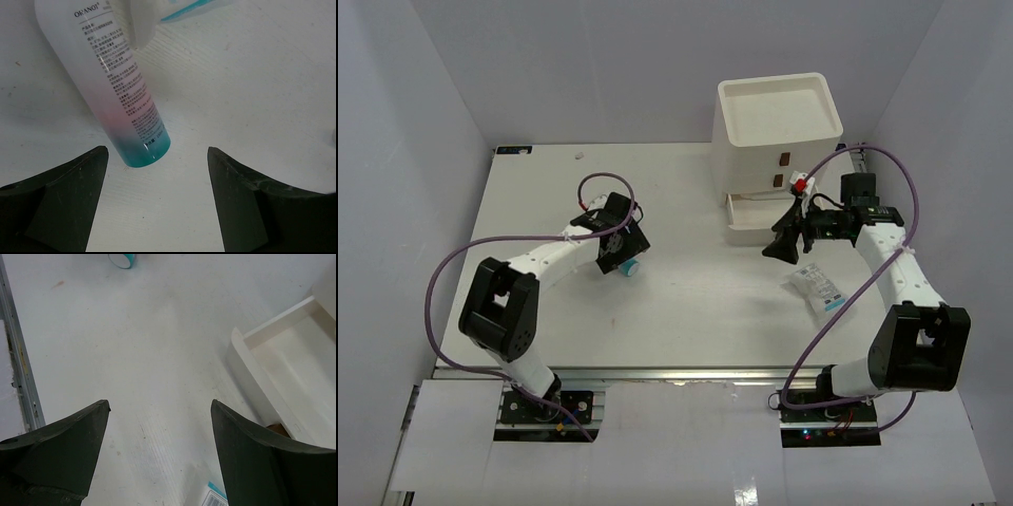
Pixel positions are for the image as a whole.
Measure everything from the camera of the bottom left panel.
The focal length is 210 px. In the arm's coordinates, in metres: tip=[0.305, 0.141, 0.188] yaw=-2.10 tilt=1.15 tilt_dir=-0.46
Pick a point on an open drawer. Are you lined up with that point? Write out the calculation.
Open drawer: at (283, 369)
Going straight down, the gripper lands at: (181, 422)
Offset right in the image ≈ 0.154 m
Offset up in the image ≈ 0.076 m
Image right, in the arm's axes = (cos(yaw), sin(yaw)) = (cos(-2.10), sin(-2.10)) = (-0.505, -0.863)
Image up, in the arm's axes = (-sin(yaw), cos(yaw)) = (0.863, -0.505)
Move = offset right × image right + offset up × image up = 0.154 × (-0.505, -0.863) + 0.076 × (0.863, -0.505) = (-0.012, -0.171) m
Target = tip + move = (0.305, 0.141) + (-0.012, -0.171) = (0.293, -0.030) m
Distance to move = √((-0.012)² + (-0.171)²) = 0.171 m
Lined up (within 0.02 m)? 0.171 ≥ 0.02, so no
